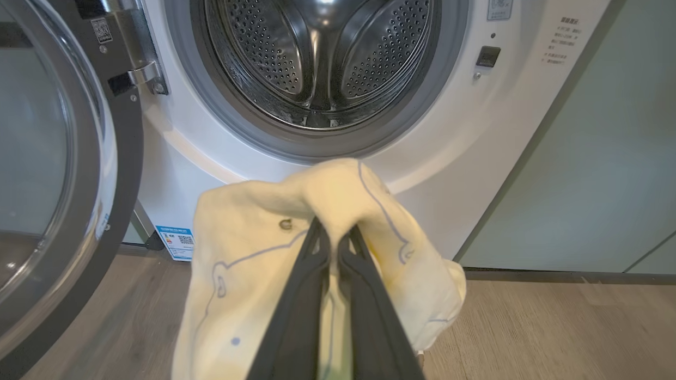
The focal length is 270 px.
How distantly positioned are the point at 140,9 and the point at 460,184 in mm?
468

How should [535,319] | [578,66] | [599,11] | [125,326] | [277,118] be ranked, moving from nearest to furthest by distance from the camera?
[599,11] → [578,66] → [277,118] → [125,326] → [535,319]

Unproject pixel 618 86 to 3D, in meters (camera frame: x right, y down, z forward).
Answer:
(0.341, -0.126, 0.304)

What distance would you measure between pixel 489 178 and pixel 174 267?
2.212ft

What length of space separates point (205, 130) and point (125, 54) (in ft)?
0.42

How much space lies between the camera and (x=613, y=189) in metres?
0.42

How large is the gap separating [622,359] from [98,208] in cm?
92.2

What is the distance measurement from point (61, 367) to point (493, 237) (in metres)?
0.83

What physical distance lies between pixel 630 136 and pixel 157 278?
89.4 cm

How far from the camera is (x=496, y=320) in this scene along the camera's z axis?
0.57 meters

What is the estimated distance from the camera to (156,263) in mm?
622

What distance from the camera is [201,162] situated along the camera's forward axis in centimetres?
40.4

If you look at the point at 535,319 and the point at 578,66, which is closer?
the point at 578,66

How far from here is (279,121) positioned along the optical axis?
16.10 inches

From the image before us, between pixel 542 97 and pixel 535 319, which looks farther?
pixel 535 319

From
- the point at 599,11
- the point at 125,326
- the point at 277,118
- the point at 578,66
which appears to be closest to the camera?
the point at 599,11

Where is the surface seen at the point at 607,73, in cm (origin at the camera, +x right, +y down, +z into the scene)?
(31.7, -13.7, 29.5)

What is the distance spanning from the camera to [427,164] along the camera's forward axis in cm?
39.9

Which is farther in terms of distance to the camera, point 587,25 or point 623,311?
point 623,311

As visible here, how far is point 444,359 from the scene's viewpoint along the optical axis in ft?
1.66

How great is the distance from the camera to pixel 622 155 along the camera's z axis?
1.224 feet

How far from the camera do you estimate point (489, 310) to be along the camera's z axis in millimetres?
590

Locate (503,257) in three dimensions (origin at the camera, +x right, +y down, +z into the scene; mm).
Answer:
(338, 138, 545)
